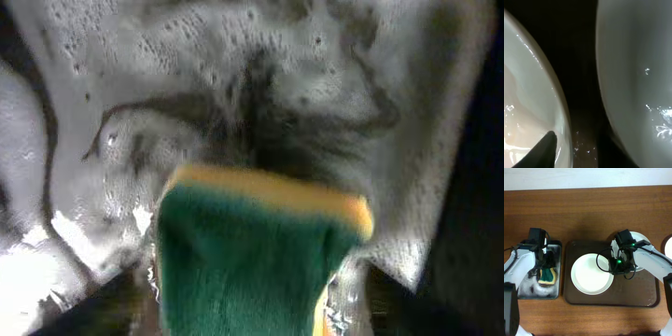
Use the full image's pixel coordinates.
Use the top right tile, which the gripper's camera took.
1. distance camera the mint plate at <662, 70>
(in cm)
7.4
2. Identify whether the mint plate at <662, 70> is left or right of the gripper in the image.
right
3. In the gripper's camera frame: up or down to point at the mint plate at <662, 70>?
up
